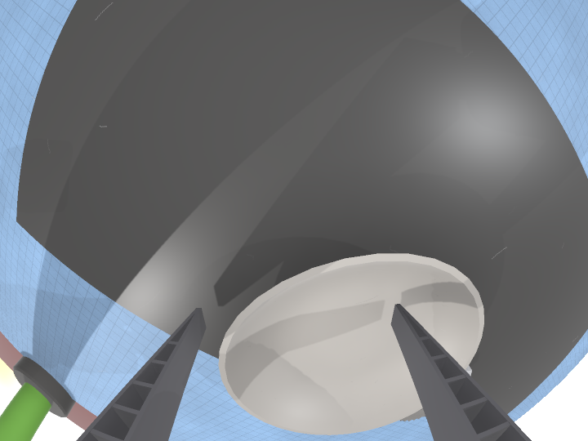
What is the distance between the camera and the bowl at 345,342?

Roughly 13.3 centimeters.

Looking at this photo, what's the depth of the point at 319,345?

Roughly 13.4 centimeters.

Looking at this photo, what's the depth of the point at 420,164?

Roughly 10.6 centimeters.

